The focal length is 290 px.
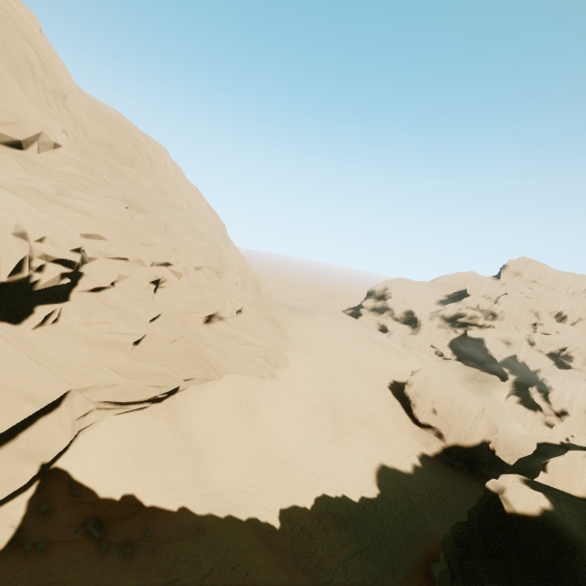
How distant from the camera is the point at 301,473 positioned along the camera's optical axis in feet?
65.2

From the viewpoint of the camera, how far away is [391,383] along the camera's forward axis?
119ft

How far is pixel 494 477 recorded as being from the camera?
2662 centimetres

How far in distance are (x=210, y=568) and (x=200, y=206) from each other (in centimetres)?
2863

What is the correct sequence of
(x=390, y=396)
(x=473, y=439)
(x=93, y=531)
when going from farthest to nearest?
(x=390, y=396), (x=473, y=439), (x=93, y=531)

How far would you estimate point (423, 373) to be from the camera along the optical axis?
107ft

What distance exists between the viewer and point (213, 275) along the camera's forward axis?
2423 centimetres

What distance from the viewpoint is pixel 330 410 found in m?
26.7

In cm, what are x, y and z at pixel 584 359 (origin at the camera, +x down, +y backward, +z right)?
(983, -4338, 4317)

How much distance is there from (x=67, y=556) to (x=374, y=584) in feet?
45.3

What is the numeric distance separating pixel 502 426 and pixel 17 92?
53434mm

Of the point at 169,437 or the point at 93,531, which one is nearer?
the point at 93,531

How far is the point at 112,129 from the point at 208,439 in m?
24.7

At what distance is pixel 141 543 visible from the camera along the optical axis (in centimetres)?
1182

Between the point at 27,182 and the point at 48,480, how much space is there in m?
12.9

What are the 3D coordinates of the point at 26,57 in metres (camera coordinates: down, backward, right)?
(-13.60, -16.91, -15.40)

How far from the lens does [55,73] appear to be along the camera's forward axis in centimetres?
1892

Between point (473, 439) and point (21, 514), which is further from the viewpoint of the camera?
point (473, 439)

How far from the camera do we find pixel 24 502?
1060cm

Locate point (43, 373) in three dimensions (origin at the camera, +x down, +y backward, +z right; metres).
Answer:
(2.99, -10.93, -9.31)

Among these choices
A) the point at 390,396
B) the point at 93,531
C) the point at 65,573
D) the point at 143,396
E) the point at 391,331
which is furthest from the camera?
the point at 391,331

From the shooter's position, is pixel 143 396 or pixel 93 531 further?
pixel 143 396

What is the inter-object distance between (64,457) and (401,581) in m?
17.2
